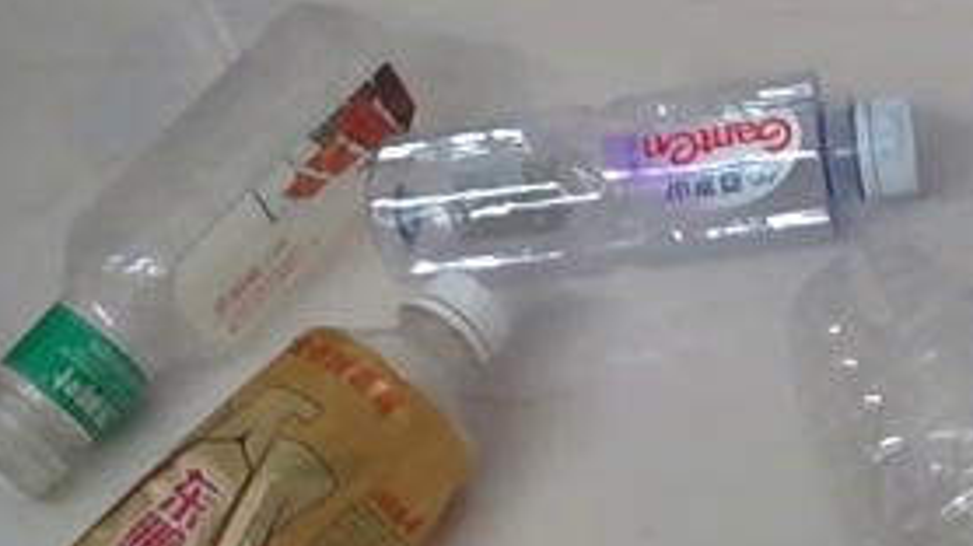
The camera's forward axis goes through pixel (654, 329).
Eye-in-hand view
Operator: where is the purple-labelled bottle relative to the camera? answer as x, y, z in metres, using x forward, y left, z up.
Robot: (0.429, -0.020, 0.050)
